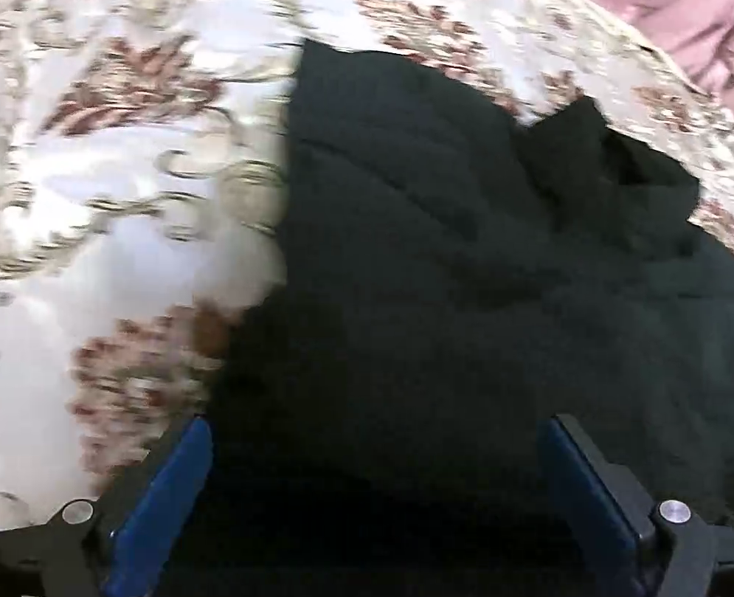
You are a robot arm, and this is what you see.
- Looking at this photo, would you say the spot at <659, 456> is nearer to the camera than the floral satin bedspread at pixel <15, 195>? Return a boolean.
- False
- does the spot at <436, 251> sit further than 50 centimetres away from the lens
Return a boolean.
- False
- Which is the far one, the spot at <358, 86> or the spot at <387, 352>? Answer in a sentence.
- The spot at <358, 86> lies farther out.
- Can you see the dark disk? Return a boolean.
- False
